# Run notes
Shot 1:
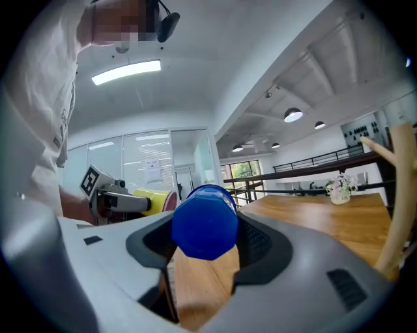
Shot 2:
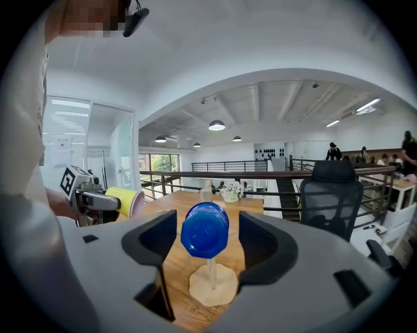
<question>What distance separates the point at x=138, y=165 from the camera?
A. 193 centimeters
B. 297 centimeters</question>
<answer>A</answer>
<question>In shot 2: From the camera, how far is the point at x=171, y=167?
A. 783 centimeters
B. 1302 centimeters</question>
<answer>A</answer>
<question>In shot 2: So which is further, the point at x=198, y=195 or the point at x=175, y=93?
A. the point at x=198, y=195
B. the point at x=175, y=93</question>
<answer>B</answer>
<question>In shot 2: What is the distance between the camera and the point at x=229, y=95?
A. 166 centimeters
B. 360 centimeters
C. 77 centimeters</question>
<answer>B</answer>
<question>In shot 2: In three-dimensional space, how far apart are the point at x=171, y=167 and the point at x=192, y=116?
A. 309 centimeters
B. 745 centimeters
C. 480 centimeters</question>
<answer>C</answer>
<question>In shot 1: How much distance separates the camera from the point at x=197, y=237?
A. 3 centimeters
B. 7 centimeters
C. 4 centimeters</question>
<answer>B</answer>
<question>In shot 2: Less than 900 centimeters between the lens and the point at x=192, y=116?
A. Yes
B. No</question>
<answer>A</answer>
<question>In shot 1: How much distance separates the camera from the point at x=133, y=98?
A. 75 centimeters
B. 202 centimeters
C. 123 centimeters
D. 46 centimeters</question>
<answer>B</answer>
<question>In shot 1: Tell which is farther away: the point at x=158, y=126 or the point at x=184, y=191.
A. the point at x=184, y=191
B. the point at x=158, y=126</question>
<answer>A</answer>
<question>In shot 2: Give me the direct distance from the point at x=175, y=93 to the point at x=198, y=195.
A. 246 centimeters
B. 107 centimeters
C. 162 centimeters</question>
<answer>C</answer>
